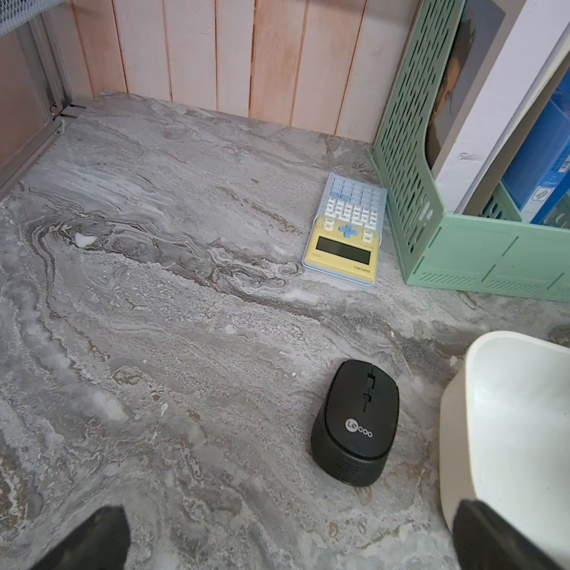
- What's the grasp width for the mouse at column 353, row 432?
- approx. 2.2 inches
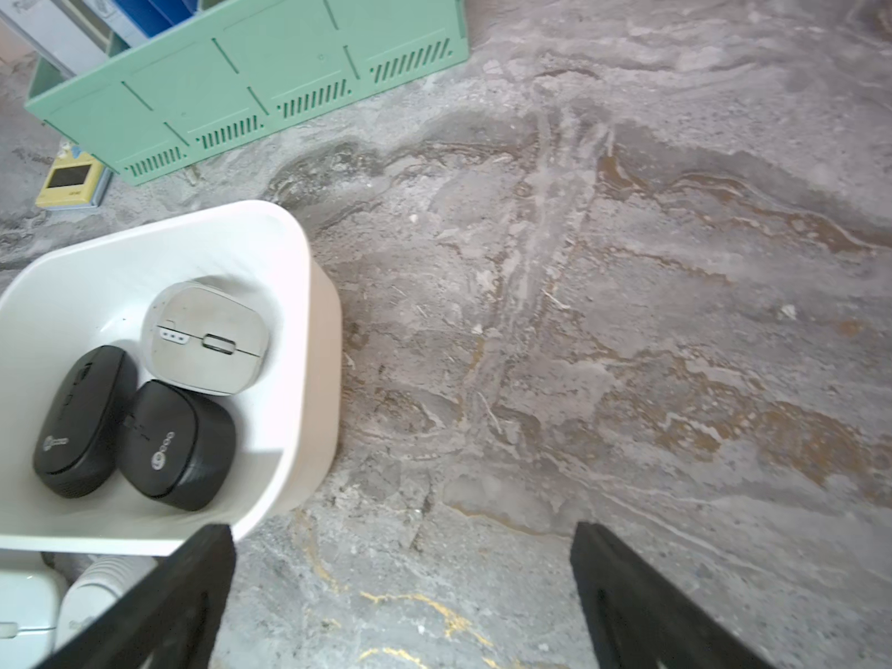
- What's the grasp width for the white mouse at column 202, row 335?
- approx. 3.3 inches
